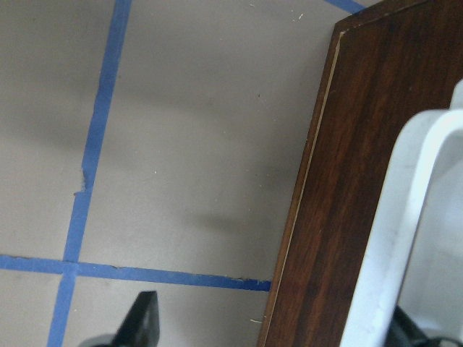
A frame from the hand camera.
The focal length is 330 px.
Report the horizontal and vertical correction that brings the gripper in line with the handle at (405, 238). Report lengths in millimetres.
Answer: right by 45, then up by 42
So how far away from us is the handle at (405, 238) in this picture (millimetres)? Just the number.
Answer: 111
